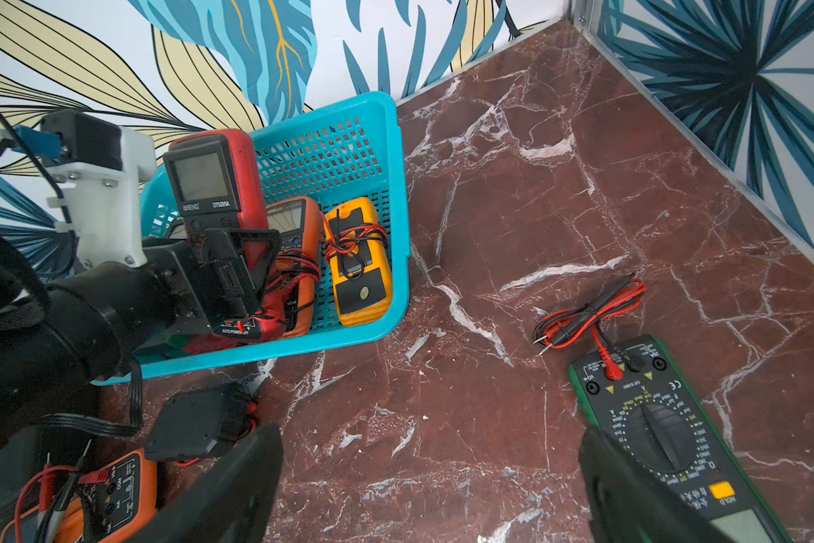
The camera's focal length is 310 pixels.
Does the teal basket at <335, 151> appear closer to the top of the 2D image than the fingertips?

Yep

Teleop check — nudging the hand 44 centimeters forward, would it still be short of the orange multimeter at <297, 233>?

Nope

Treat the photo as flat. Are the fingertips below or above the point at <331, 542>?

Above

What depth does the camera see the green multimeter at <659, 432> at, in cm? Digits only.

23.4

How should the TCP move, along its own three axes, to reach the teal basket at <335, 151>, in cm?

left: 11.9, up: 3.2, forward: 35.3

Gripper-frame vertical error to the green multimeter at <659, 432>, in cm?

down: 12.2

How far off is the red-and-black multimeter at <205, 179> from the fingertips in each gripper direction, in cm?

left: 19.7, up: 2.8, forward: 21.3

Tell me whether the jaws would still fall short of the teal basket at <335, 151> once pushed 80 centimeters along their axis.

Nope

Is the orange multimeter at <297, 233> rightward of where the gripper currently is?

Nope

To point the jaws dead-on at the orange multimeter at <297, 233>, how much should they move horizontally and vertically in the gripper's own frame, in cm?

left: 16.1, down: 5.0

